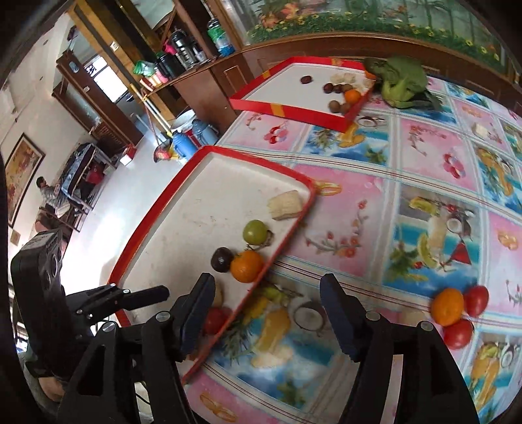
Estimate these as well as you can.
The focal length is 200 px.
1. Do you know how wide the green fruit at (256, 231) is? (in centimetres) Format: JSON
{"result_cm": 2.7}
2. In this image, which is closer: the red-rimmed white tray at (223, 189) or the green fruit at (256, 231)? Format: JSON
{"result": "green fruit"}
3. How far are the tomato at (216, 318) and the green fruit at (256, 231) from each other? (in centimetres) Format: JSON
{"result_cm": 10.1}
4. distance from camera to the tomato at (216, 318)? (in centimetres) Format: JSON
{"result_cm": 18.3}
